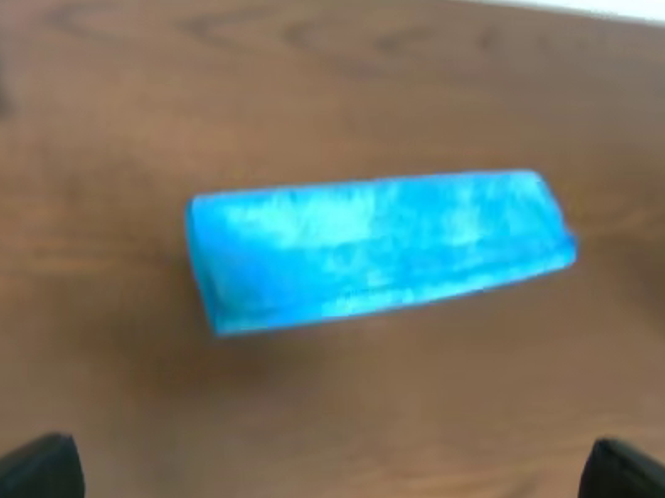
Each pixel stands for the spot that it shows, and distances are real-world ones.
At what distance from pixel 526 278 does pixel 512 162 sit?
0.441ft

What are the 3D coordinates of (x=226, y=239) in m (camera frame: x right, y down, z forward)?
(-0.068, -0.006, 0.352)

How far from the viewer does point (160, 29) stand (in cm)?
48.0

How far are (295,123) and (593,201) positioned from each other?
1.005 ft

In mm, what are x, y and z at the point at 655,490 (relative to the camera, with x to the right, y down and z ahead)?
(44, 33, 73)

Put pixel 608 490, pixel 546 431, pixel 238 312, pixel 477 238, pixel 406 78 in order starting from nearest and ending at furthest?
1. pixel 608 490
2. pixel 238 312
3. pixel 546 431
4. pixel 477 238
5. pixel 406 78

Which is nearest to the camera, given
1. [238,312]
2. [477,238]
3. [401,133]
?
[238,312]

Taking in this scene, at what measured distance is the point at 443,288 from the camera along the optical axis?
0.413 meters

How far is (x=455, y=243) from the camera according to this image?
1.413ft

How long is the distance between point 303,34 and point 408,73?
0.363ft

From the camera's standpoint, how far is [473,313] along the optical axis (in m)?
0.424

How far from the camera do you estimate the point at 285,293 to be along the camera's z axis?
1.175 feet

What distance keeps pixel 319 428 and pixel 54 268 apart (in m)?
0.193

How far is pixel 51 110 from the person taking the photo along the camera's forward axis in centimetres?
40.0

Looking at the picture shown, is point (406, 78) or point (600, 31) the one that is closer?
point (406, 78)

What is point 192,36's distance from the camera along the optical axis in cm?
48.8

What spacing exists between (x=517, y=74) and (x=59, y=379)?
0.553 meters

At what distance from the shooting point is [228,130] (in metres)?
0.444

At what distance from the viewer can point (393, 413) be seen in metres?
0.359

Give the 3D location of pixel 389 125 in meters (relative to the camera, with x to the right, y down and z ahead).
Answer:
(0.052, -0.113, 0.508)

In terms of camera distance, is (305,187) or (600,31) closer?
(305,187)

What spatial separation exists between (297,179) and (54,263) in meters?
0.188

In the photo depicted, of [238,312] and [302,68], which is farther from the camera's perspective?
[302,68]
